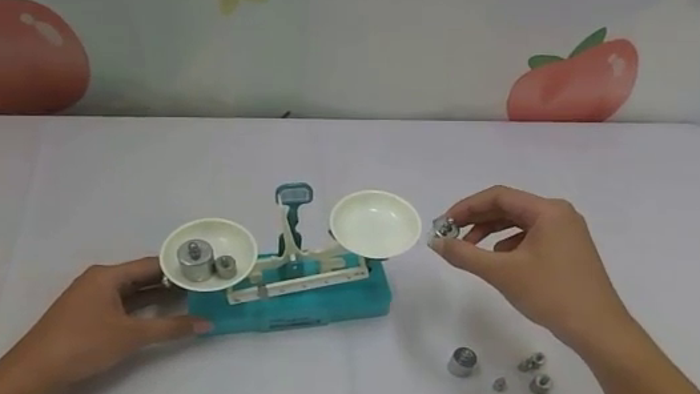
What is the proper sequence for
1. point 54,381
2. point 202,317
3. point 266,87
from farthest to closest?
point 266,87 → point 202,317 → point 54,381

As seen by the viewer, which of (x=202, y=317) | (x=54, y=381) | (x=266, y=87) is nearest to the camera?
(x=54, y=381)

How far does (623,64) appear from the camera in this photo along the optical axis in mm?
716

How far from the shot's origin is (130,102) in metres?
0.714

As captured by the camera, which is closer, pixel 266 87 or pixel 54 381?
pixel 54 381

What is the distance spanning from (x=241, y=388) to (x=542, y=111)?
49.5cm

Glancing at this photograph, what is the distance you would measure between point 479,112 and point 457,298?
0.905ft

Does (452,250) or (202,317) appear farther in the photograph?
(202,317)

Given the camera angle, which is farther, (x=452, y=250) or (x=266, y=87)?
(x=266, y=87)

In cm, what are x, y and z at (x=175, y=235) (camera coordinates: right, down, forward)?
(-12.9, 3.1, 48.0)

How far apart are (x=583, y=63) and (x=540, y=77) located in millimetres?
50

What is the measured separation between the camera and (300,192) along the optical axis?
44.9 cm

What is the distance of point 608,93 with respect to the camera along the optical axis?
2.451 feet

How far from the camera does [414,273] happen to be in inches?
22.68

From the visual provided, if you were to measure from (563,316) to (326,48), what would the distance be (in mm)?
379

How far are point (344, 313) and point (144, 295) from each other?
0.165 meters

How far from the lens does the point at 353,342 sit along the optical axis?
0.519 meters

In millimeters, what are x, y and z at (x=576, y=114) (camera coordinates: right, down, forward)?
(273, -110, 767)

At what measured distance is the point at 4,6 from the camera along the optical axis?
0.624 m

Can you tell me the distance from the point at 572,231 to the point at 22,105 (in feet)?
1.891

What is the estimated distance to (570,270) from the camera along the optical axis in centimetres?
39.5

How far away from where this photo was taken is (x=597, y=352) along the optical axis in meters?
0.378

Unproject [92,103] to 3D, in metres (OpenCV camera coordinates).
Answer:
(-0.283, -0.114, 0.719)
